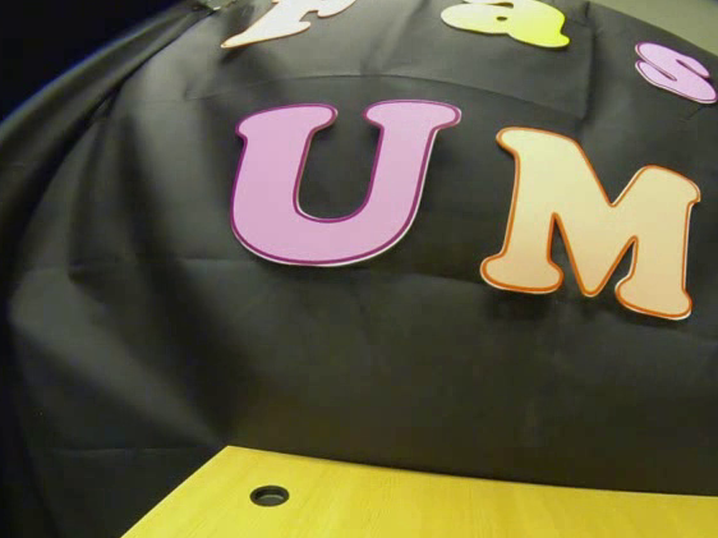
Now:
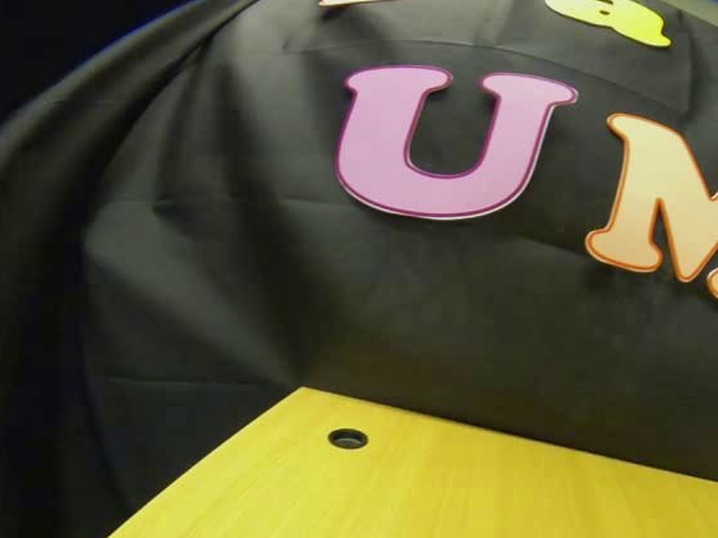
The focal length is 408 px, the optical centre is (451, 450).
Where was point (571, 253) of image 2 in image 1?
[468, 283]
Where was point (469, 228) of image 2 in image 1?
[364, 270]
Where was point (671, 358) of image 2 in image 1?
[587, 377]
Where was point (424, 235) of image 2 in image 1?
[322, 282]
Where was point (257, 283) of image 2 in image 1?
[171, 345]
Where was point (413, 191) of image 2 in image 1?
[304, 238]
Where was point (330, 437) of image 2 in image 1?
[252, 495]
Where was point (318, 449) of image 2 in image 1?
[241, 507]
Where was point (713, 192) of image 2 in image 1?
[613, 197]
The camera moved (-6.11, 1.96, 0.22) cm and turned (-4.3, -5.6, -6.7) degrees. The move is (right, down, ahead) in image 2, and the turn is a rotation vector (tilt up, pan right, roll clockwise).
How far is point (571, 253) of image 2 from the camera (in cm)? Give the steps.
Same point in image 1: (468, 283)
Lens distortion: too large to triangulate
Depth by eye ≈ 48.4 cm
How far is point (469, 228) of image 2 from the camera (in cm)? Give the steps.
Same point in image 1: (364, 270)
Lens distortion: too large to triangulate
Depth by eye ≈ 47.8 cm
